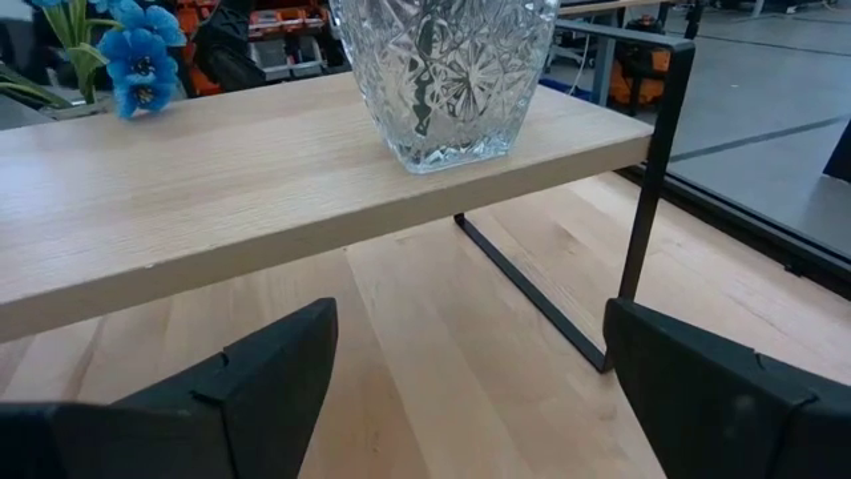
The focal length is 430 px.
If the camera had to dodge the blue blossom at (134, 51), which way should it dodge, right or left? Right.
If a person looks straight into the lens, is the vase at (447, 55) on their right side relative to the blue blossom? No.
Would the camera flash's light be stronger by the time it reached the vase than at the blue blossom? Yes.
